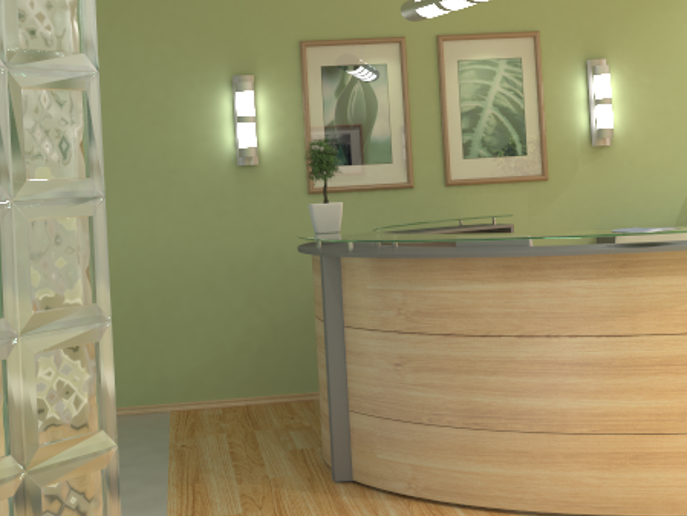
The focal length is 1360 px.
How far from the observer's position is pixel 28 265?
2.05 metres

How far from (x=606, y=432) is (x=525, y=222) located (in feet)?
12.0

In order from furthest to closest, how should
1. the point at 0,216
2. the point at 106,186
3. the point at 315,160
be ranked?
the point at 106,186, the point at 315,160, the point at 0,216

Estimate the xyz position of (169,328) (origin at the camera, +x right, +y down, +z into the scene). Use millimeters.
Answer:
(-1114, 445, 8762)

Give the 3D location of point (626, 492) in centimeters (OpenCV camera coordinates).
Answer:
(112, 92, 546)

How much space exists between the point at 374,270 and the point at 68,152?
401 cm

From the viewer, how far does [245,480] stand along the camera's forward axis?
21.8 feet

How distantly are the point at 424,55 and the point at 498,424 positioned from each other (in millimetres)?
3789

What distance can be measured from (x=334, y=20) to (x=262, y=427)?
2685mm

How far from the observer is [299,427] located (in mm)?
7929

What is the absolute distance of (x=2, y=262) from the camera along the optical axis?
201 centimetres

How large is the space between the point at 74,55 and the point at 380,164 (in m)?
6.78

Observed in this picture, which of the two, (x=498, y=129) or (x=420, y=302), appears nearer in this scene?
(x=420, y=302)

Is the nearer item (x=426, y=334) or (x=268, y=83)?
(x=426, y=334)

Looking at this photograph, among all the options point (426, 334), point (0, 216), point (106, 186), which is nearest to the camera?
point (0, 216)

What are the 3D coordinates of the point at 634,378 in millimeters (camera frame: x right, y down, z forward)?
(1150, 475, 5414)

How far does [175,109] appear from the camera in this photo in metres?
8.69

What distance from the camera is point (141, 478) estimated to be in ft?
22.3

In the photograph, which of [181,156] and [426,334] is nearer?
[426,334]

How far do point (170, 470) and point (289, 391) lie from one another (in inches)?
79.0

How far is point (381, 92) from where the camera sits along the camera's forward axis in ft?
29.0

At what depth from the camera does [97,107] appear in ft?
7.14

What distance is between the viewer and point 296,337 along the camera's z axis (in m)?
8.86
